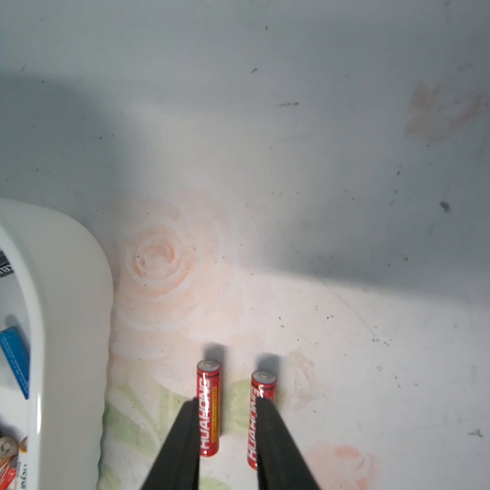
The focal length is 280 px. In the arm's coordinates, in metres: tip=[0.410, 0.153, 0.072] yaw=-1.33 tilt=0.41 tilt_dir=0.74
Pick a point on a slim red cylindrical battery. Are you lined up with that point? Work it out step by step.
Slim red cylindrical battery: pixel (210, 370)
Spot straight below the gripper: (240, 336)
Error right in the image ≈ -0.015 m
Error up in the image ≈ -0.015 m
Image right, in the arm's axes = (cos(yaw), sin(yaw)) = (cos(-1.33), sin(-1.33)) = (0.238, -0.971)
Image up, in the arm's axes = (-sin(yaw), cos(yaw)) = (0.971, 0.238)
Move = error right × image right + error up × image up = -0.015 × (0.238, -0.971) + (-0.015) × (0.971, 0.238) = (-0.018, 0.011) m
New position = tip + move = (0.410, 0.153) + (-0.018, 0.011) = (0.392, 0.164) m
Length of the move = √((-0.018)² + 0.011²) = 0.021 m
Lined up (within 0.02 m)? 0.021 ≥ 0.02, so no
